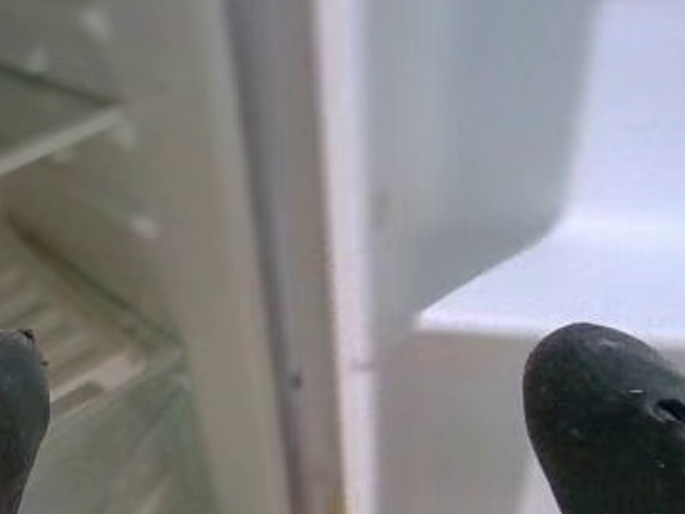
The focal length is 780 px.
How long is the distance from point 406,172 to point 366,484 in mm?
166

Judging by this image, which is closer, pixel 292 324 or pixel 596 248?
pixel 596 248

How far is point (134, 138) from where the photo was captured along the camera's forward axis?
46.0 cm

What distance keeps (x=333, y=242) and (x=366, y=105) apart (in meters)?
0.06

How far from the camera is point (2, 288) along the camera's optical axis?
0.60 meters

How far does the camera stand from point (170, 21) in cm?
39.3

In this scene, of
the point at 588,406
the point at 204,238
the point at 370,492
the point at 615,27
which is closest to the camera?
the point at 588,406

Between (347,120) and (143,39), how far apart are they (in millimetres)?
184

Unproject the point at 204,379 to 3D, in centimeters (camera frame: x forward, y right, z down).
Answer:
(55.6, -10.1, 9.0)

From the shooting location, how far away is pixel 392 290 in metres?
0.33

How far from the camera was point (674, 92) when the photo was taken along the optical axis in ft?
1.10

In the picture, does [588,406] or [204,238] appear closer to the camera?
[588,406]

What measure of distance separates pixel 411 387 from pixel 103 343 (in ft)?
0.89

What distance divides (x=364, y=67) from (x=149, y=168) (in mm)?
235

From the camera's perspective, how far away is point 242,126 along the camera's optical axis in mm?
404

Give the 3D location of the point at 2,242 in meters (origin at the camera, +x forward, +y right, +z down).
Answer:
(0.660, -0.302, -0.014)

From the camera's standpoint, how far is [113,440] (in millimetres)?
543

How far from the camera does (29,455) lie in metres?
0.09

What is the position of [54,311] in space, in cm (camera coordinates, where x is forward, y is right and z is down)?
(57.1, -22.2, 4.1)

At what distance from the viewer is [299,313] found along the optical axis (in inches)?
17.50

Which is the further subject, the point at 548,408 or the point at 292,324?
the point at 292,324

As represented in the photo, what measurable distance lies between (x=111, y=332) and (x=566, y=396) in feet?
1.65

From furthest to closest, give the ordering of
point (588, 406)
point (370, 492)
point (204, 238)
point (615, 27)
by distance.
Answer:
point (204, 238) → point (370, 492) → point (615, 27) → point (588, 406)
